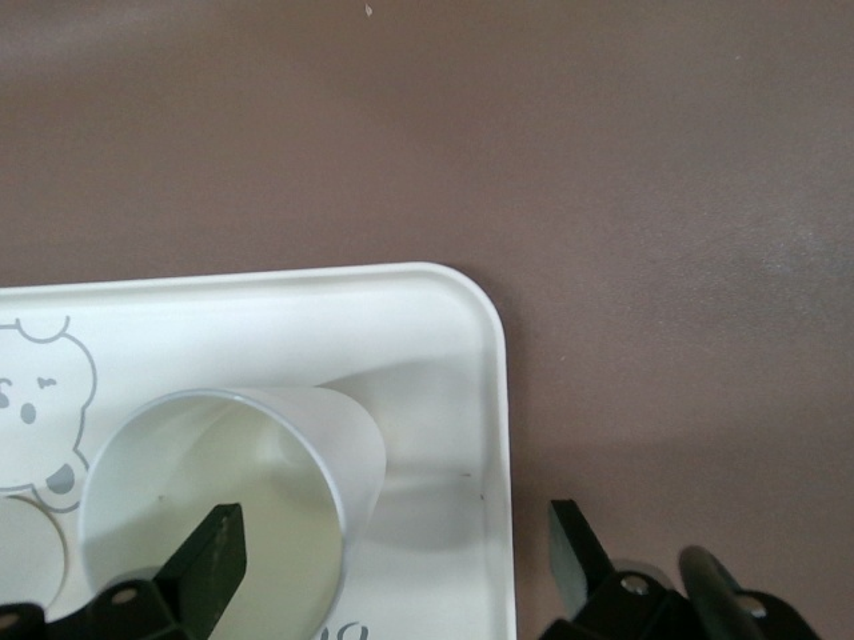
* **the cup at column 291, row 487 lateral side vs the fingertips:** Left
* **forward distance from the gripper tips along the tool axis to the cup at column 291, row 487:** 5.0cm
